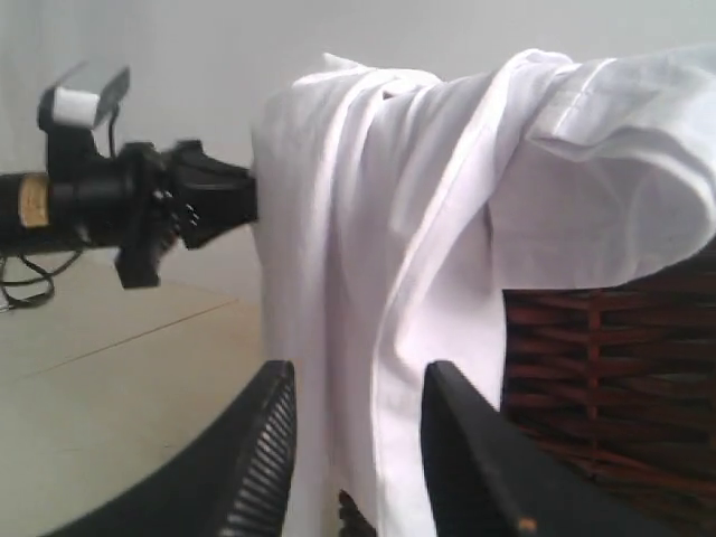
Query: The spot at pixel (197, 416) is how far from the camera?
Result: 70.0 centimeters.
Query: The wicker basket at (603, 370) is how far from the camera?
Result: 23.1 centimeters.
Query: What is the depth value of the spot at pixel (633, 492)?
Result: 23.5 centimeters.
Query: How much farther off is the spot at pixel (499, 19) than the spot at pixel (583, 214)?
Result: 41.2 centimeters.
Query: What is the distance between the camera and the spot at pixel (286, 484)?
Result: 10.8 centimeters.
